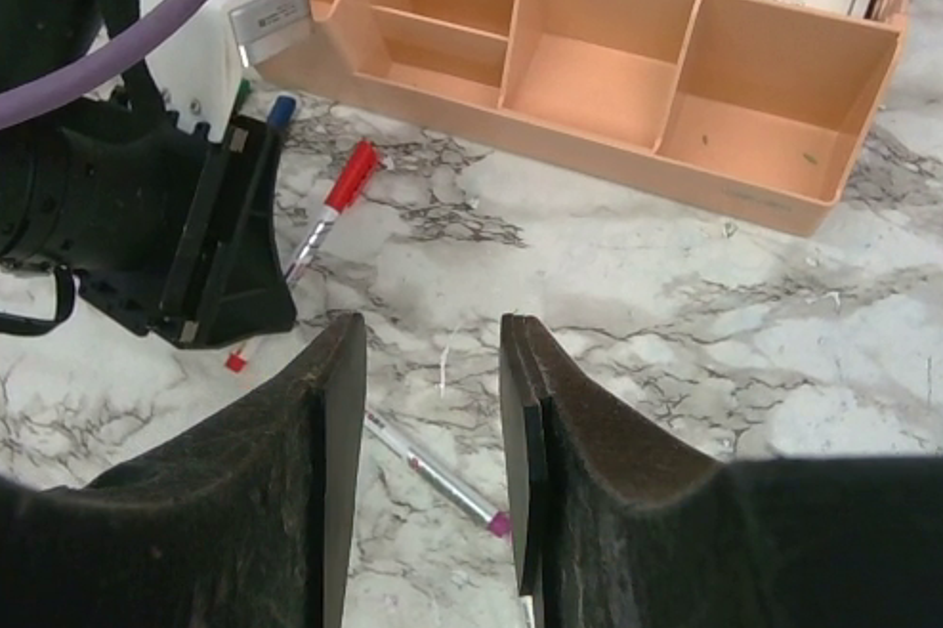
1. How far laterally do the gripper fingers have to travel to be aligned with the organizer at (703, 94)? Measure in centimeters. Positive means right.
13.4
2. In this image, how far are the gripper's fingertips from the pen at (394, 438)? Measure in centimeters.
22.6
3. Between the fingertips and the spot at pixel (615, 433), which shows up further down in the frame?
the spot at pixel (615, 433)
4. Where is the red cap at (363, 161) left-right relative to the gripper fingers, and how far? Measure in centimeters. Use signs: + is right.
-4.7
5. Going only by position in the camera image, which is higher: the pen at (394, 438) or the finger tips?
the finger tips
